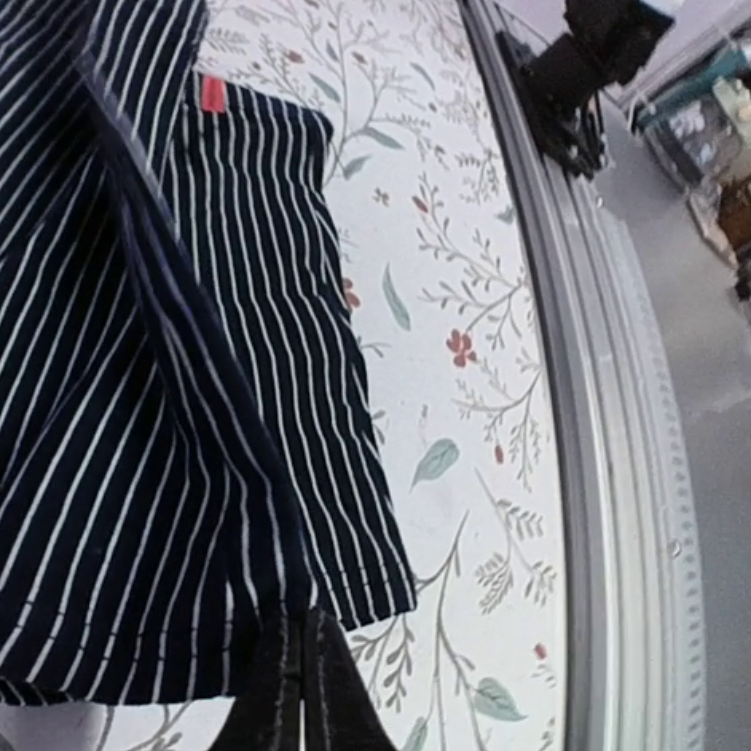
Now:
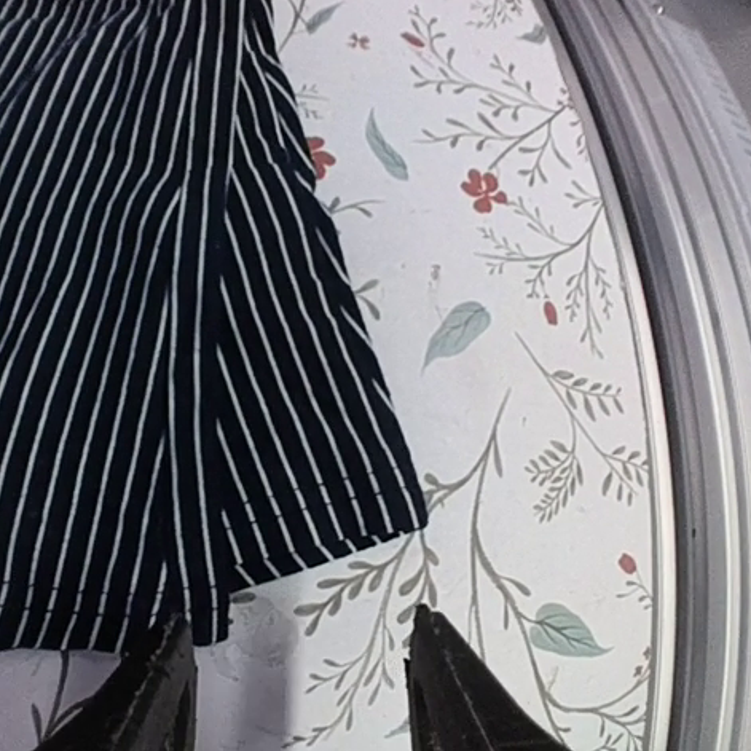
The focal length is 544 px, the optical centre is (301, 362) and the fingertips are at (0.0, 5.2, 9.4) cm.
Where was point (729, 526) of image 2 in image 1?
[611, 628]
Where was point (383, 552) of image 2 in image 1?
[377, 629]
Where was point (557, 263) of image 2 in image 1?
[506, 415]
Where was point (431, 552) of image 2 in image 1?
[409, 631]
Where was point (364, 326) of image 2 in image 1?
[377, 448]
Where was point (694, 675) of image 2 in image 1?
[579, 739]
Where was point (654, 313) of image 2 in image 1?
[567, 461]
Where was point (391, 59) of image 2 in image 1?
[403, 219]
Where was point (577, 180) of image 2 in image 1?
[525, 349]
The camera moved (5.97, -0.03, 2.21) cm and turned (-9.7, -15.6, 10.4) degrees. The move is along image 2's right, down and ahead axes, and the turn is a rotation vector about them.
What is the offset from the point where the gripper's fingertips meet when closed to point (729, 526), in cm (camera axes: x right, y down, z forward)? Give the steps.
In image 1: (611, 628)
Lens distortion: large, but it has little effect on this depth
With the camera's turn undone = (611, 628) rotated by (9.7, 15.6, -10.4) degrees = (864, 486)
Disparity in x = 864 − 729 = 135 px
Pixels from centre = 864 − 301 = 563 px
Depth = (focal length × move right − pixels from centre × move ahead) / disparity = (544 × 5.97 − 563 × 2.21) / 135 = (3247.68 − 1244.23) / 135 = 2003.45 / 135 = 14.8 cm
Right of the camera ≈ 15.4 cm
Down from the camera ≈ 6.0 cm
From the fingertips = (right, down, depth) − fingertips = (15.4, 6.0, 14.8) − (0.0, 5.2, 9.4) = (15.4, 0.8, 5.4) cm
Would closing now pinch that exact spot? no
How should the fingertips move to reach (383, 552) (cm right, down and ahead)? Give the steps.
In image 1: (377, 629)
Lens distortion: large, but it has little effect on this depth
With the camera's turn undone = (377, 629) rotated by (9.7, 15.6, -10.4) degrees = (569, 509)
Disparity in x = 569 − 383 = 186 px
Pixels from centre = 569 − 301 = 268 px
Depth = (focal length × move right − pixels from centre × move ahead) / disparity = (544 × 5.97 − 268 × 2.21) / 186 = (3247.68 − 592.28) / 186 = 2655.4 / 186 = 14.3 cm
Right of the camera ≈ 2.3 cm
Down from the camera ≈ 5.3 cm
From the fingertips = (right, down, depth) − fingertips = (2.3, 5.3, 14.3) − (0.0, 5.2, 9.4) = (2.3, 0.1, 4.9) cm
Would closing now pinch that exact spot? no
